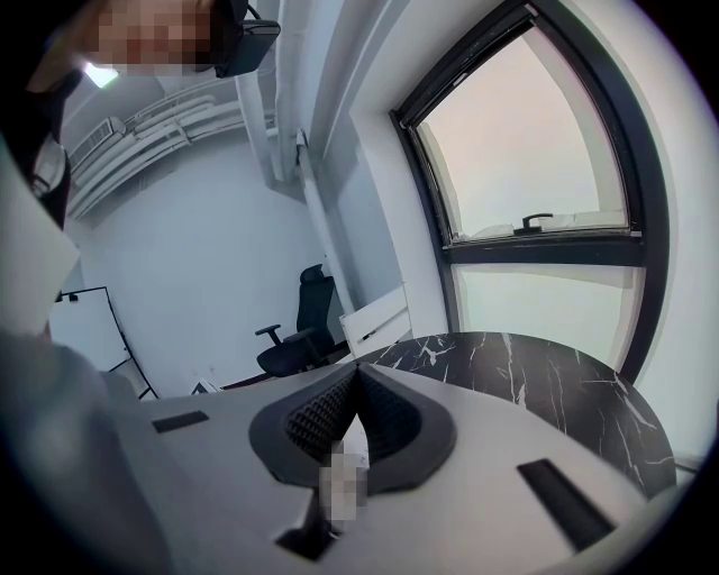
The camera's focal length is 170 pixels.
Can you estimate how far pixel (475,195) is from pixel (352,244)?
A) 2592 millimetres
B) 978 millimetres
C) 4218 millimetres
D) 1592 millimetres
B) 978 millimetres
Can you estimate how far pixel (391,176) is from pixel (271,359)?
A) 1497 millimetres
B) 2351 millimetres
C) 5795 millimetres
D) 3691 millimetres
A) 1497 millimetres
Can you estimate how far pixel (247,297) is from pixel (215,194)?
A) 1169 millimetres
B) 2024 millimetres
A) 1169 millimetres
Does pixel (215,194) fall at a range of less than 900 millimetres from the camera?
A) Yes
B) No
B) No
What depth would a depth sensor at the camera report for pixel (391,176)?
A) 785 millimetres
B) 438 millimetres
A) 785 millimetres
